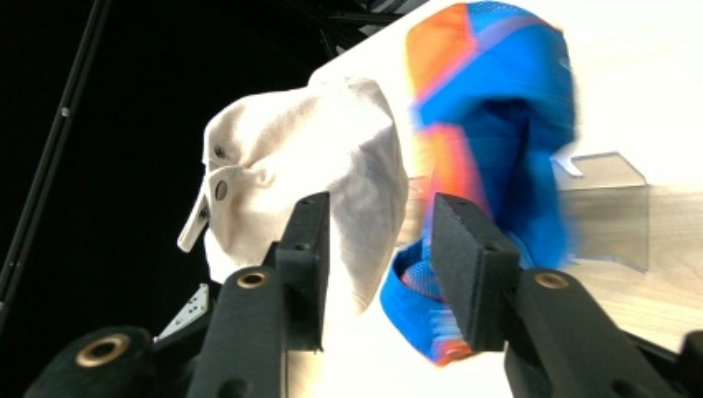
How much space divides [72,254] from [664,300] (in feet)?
4.327

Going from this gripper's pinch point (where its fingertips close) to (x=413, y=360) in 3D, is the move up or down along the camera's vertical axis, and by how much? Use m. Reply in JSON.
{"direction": "down", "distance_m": 0.165}

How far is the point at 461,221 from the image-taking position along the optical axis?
8.5cm

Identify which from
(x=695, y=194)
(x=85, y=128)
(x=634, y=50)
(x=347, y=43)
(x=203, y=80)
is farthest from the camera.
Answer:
(x=347, y=43)

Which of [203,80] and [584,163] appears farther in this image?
[203,80]

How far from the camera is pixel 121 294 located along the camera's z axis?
112.4 cm

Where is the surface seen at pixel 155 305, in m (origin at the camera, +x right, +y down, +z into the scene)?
(-0.643, 0.353, 1.177)

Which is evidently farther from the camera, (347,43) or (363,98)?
(347,43)

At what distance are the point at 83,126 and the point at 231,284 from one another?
1.327 m

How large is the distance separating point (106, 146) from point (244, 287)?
4.331ft

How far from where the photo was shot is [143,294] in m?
1.160

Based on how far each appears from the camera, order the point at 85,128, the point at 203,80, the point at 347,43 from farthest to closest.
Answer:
the point at 347,43, the point at 203,80, the point at 85,128

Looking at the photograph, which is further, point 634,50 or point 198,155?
point 198,155

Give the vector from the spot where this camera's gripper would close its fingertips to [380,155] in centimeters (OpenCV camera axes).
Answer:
(1.2, -3.7, 13.8)

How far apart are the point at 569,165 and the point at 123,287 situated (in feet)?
4.139

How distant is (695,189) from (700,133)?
0.128ft

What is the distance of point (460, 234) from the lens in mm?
85

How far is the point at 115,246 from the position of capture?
112.4cm

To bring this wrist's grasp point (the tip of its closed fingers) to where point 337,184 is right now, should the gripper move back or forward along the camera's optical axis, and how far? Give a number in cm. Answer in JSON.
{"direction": "forward", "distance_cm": 12.2}

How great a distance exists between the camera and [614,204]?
0.879 feet

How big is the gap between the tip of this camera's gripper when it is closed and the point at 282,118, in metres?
0.166

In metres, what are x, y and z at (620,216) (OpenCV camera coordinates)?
(0.199, 0.013, 0.263)

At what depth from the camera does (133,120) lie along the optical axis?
1191mm

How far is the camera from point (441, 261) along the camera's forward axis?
96 mm

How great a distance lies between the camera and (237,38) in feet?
4.797

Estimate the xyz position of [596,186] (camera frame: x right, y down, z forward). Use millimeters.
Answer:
(191, -9, 279)

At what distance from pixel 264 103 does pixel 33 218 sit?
3.695ft
